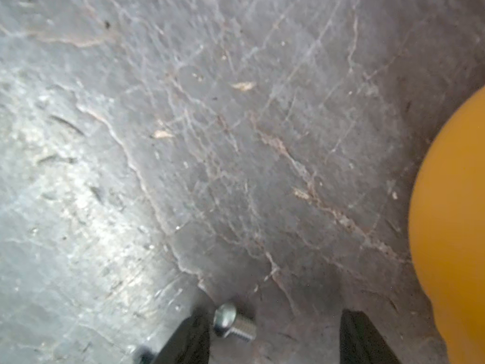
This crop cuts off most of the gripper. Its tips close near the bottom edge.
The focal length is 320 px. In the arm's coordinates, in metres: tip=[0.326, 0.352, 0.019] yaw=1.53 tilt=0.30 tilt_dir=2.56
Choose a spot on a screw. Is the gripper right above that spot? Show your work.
Screw: pixel (229, 324)
Going straight down, the gripper lands at: (273, 325)
Gap right in the image ≈ -0.014 m
Gap up in the image ≈ 0.001 m
Image right, in the arm's axes = (cos(yaw), sin(yaw)) = (cos(1.53), sin(1.53)) = (0.041, 0.999)
Image up, in the arm's axes = (-sin(yaw), cos(yaw)) = (-0.999, 0.041)
Move = gap right · image right + gap up · image up = -0.014 · (0.041, 0.999) + 0.001 · (-0.999, 0.041) = (-0.002, -0.014) m
Target = tip + move = (0.326, 0.352) + (-0.002, -0.014) = (0.324, 0.338) m
Distance to move = √((-0.002)² + (-0.014)²) = 0.014 m
Lined up (within 0.02 m)? 0.014 < 0.02, so yes
